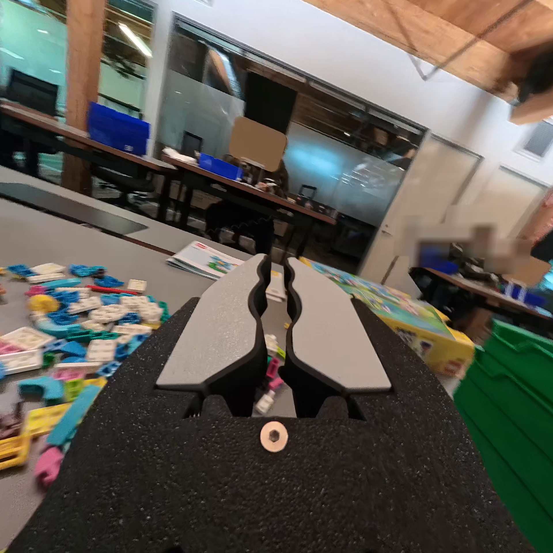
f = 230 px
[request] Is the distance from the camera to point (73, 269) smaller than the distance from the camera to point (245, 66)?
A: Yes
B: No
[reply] A: Yes
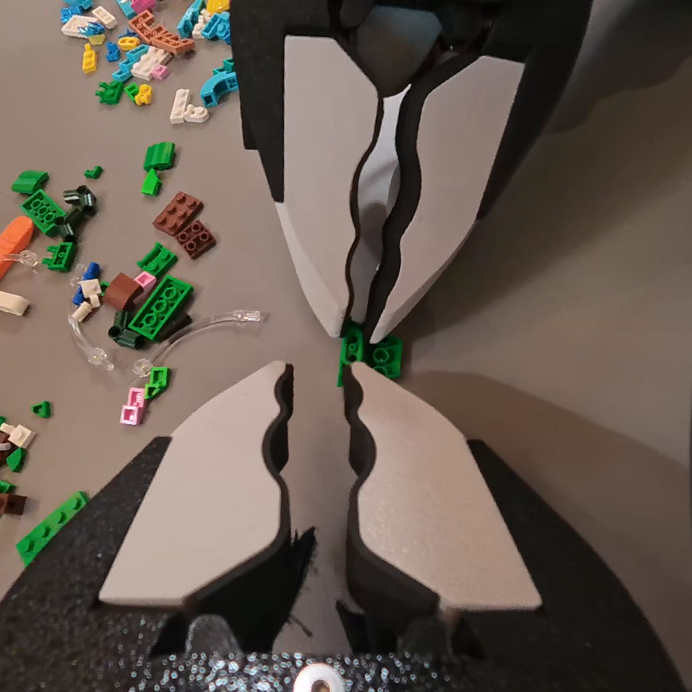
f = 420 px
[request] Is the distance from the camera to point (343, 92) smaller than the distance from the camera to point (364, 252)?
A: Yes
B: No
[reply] A: Yes
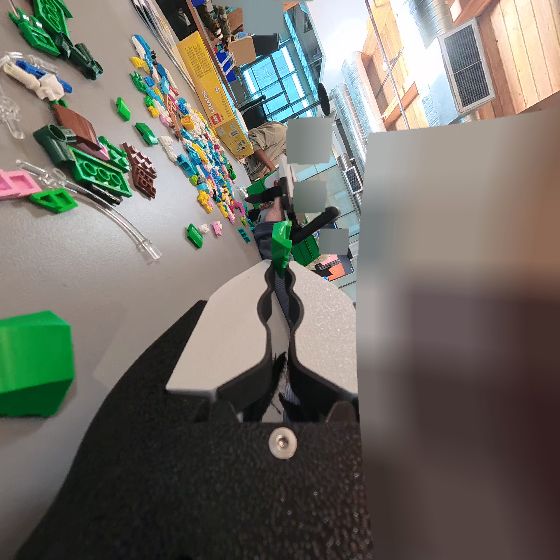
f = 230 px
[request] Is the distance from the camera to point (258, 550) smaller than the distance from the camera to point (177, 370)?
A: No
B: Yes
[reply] B: Yes
